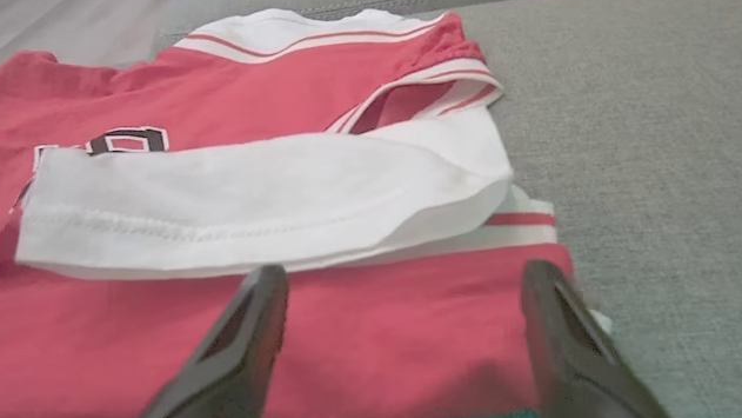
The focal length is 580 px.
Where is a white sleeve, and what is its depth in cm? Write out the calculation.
Pixel: (303, 200)
Opposite edges: (20, 224), (511, 176)
Size in pixels = sqrt((511 - 20)^2 + (224 - 176)^2) = 493 px
True size ≈ 12.9 cm
Distance = focal length * true size / size in pixels = 580 * 12.9 / 493 = 15.2 cm
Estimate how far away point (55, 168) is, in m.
0.16
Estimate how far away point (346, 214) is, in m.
0.16
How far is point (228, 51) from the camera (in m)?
0.30
